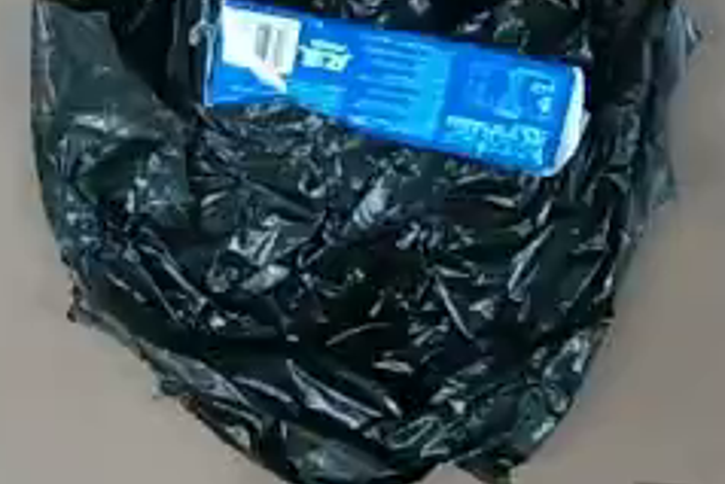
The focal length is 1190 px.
> Panning which way, right or left, would be sensible if you want the blue pack centred in the shot? Format: JSON
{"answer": "right"}
> Swinging the camera to the left, is the blue pack lost from view later or earlier than the middle of the current shot? Format: JSON
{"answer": "earlier"}
> Suppose the blue pack and the black bag at column 370, row 308 traded containers that were each made to measure. Which would end up with spare room, the blue pack or the black bag at column 370, row 308? Format: JSON
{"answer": "the blue pack"}
> If a lidar swept both from the same distance, which of the black bag at column 370, row 308 or the blue pack would it hit with fewer beams? Format: JSON
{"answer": "the blue pack"}
